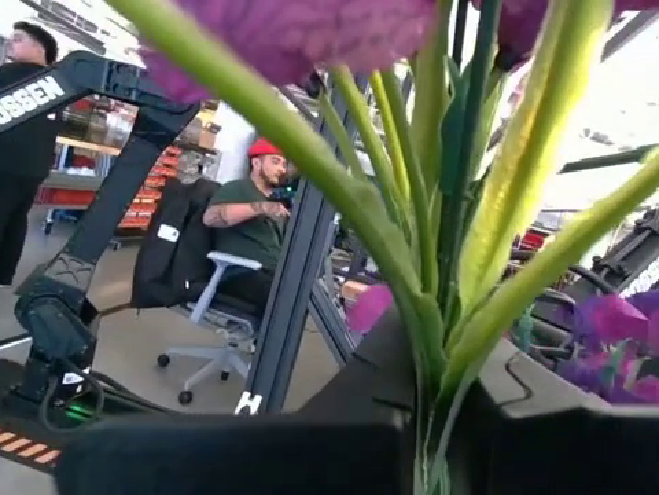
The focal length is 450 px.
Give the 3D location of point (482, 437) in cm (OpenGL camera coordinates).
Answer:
(2.2, -2.8, -6.3)

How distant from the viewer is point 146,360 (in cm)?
247.6

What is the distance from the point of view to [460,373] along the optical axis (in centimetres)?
7.1

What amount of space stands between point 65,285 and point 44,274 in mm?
24

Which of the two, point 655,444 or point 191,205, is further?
point 191,205

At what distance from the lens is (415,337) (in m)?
0.078

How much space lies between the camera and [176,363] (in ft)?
8.290

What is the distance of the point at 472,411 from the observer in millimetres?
67

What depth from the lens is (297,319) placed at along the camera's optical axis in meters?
0.442

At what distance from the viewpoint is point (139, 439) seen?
0.118ft

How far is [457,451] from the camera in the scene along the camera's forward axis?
0.250 ft

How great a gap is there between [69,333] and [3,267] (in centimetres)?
310.4

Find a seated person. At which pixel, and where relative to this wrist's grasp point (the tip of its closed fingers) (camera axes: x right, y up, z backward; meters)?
[254,220], offset (-0.374, 0.148, -2.080)

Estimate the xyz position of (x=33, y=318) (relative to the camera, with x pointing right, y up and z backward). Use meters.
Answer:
(-0.317, -0.076, -0.506)

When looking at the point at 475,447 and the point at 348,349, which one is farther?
the point at 348,349

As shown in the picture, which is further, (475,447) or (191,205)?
(191,205)
